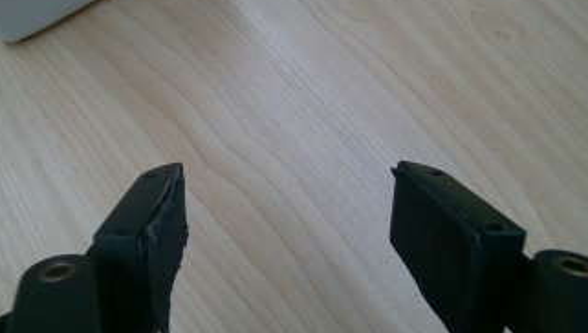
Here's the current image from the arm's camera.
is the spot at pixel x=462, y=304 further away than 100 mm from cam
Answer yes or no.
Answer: no
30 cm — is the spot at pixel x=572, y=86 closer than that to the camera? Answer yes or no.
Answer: yes
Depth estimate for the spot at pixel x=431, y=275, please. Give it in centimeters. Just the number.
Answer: 8
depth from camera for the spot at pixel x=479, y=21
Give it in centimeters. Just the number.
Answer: 24
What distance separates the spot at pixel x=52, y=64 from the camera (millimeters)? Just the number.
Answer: 203
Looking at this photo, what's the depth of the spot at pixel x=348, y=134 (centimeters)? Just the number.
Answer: 21
